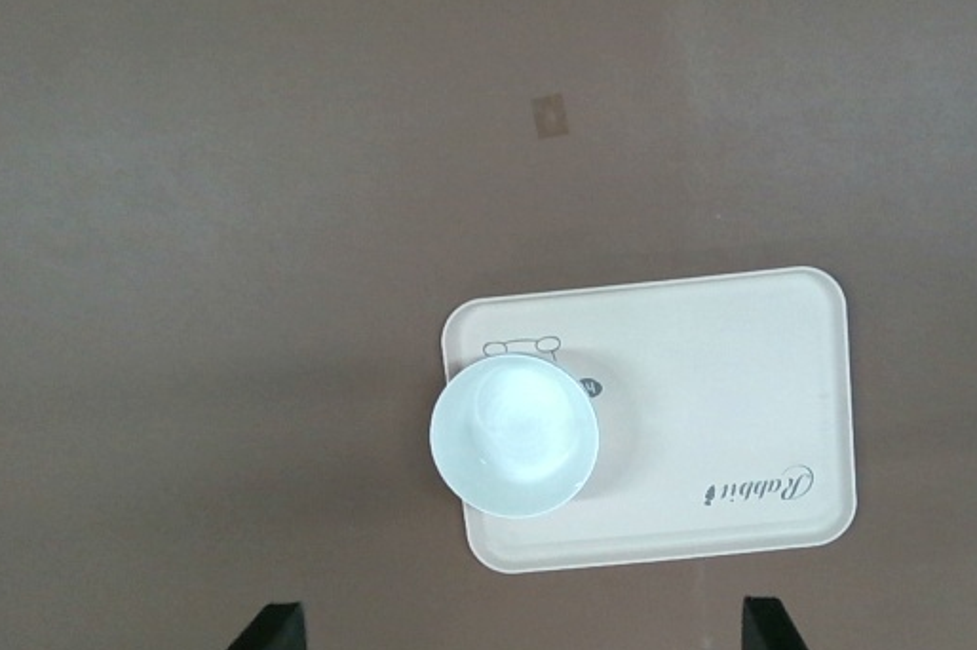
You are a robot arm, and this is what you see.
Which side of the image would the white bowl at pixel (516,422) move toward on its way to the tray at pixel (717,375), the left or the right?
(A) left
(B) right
(B) right
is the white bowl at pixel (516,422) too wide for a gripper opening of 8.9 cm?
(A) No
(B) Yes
(B) Yes
